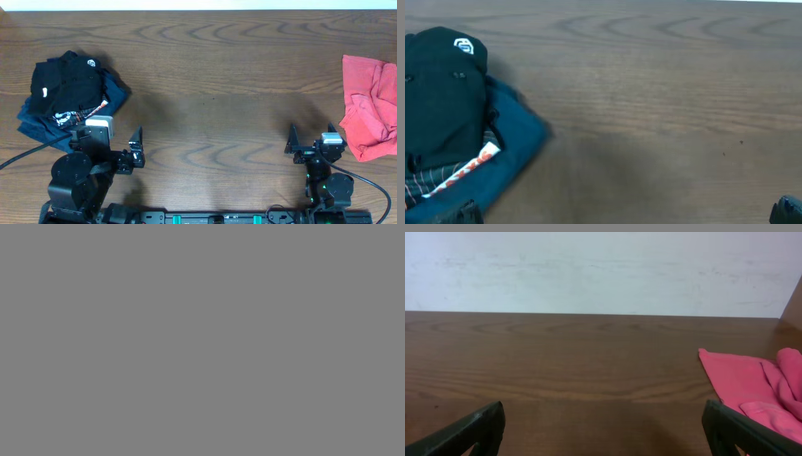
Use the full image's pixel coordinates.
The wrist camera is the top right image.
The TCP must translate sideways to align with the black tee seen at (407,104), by 8 inches left.
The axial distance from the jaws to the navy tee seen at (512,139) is 9 inches.
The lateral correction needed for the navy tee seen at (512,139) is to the left.
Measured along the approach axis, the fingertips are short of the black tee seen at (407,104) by 8 inches.
